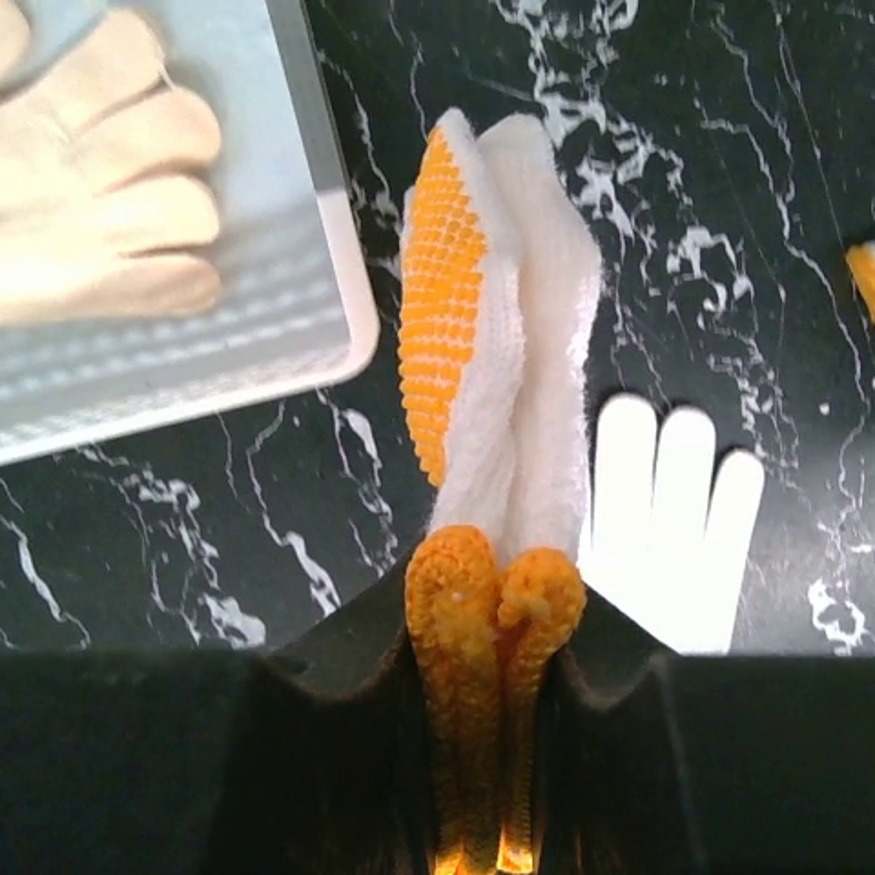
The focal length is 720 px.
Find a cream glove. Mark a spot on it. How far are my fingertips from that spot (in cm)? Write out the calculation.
Where the fingertips would meet: at (485, 533), depth ≈ 14.9 cm
Cream glove: at (55, 201), depth ≈ 31.6 cm
Ahead = object depth − fingertip depth = 31.6 − 14.9 = 16.7 cm
Right of the fingertips ≈ -19.3 cm
Down from the fingertips ≈ -12.7 cm
Distance = √(ahead² + right² + down²) = √(16.7² + (-19.3)² + (-12.7)²) = 28.5 cm
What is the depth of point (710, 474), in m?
0.353
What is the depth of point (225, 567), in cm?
37.8
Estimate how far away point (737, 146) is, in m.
0.321
